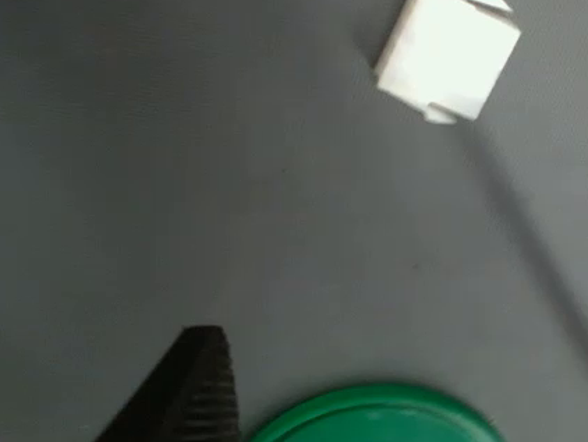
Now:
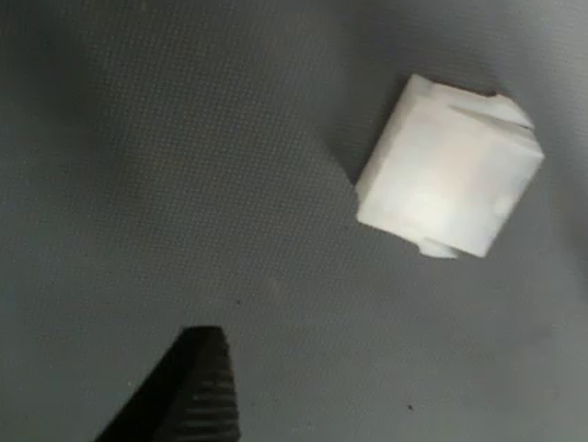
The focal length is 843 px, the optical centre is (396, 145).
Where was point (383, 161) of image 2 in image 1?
[399, 40]
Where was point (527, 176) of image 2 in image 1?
[509, 49]
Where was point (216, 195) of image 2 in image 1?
[267, 79]
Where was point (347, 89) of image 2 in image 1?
out of view
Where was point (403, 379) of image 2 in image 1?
[414, 236]
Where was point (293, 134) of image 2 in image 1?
[326, 27]
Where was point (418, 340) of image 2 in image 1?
[425, 201]
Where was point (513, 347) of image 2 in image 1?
[500, 205]
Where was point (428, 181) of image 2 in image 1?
[433, 55]
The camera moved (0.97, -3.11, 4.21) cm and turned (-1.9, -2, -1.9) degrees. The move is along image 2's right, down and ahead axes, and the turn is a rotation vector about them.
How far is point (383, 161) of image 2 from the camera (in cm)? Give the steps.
Match in image 1: (399, 40)
Lens distortion: small
With the camera's turn undone = (399, 40) rotated by (1.9, 2, 1.9) degrees = (432, 12)
Shift in y = 12 - 161 = -149 px
Pixels from centre = 12 - 145 = -133 px
Depth = (focal length * move down - pixels from centre * move ahead) / shift = (843 * (-3.11) - (-133) * 4.21) / (-149) = (-2621.73 - (-559.93)) / (-149) = -2061.8 / (-149) = 13.8 cm
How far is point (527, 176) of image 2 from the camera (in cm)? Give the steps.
Match in image 1: (509, 49)
Lens distortion: small
With the camera's turn undone = (509, 49) rotated by (1.9, 2, 1.9) degrees = (543, 24)
Shift in y = 24 - 176 = -152 px
Pixels from centre = 24 - 145 = -121 px
Depth = (focal length * move down - pixels from centre * move ahead) / shift = (843 * (-3.11) - (-121) * 4.21) / (-152) = (-2621.73 - (-509.41)) / (-152) = -2112.32 / (-152) = 13.9 cm
